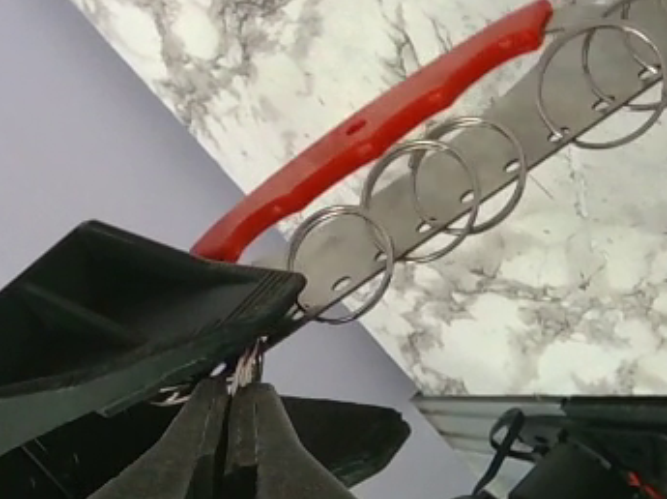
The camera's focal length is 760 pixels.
measured depth of the surface at [443, 401] - 70.3 cm
measured depth of the surface at [457, 403] - 67.7 cm
measured depth of the surface at [623, 12] - 19.7 cm
measured depth of the surface at [10, 122] - 73.3 cm
measured depth of the surface at [611, 329] - 39.7 cm
